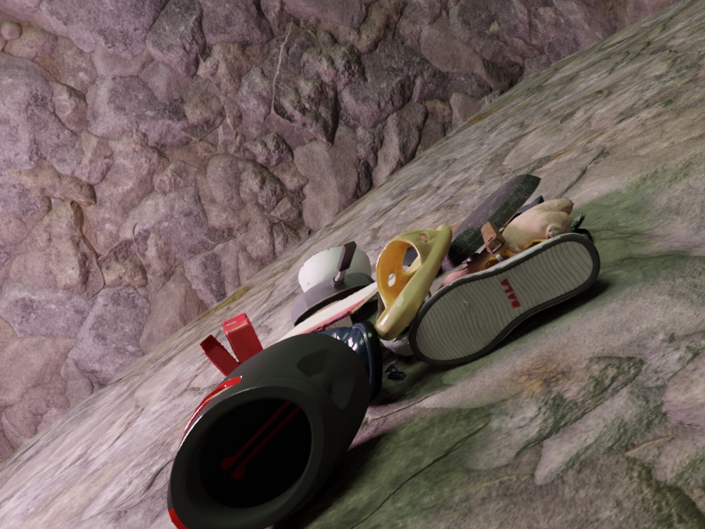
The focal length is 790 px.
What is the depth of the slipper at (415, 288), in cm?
108.7
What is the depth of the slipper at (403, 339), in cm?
119.1
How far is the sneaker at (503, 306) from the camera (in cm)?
100.1
